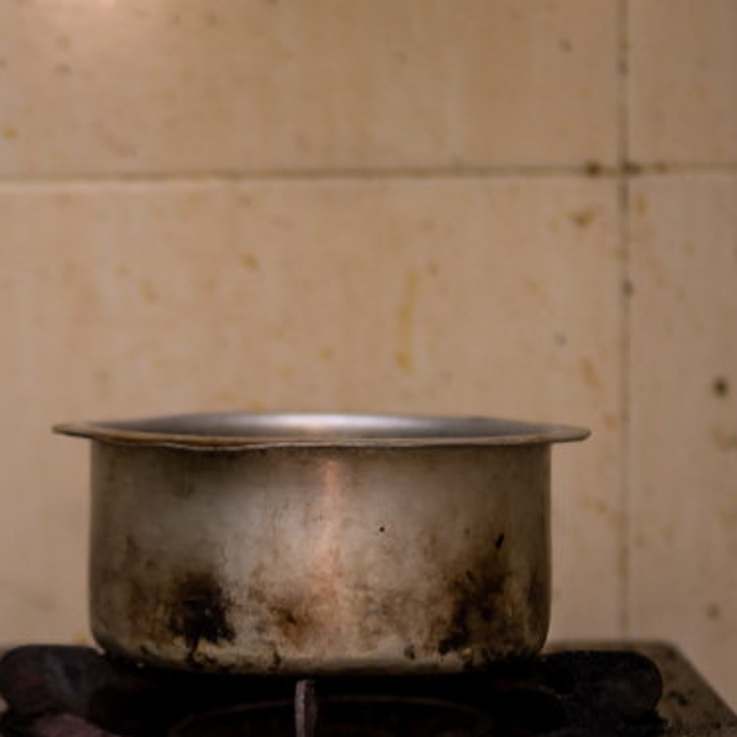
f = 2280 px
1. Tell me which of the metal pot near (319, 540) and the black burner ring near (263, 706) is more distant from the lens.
The black burner ring
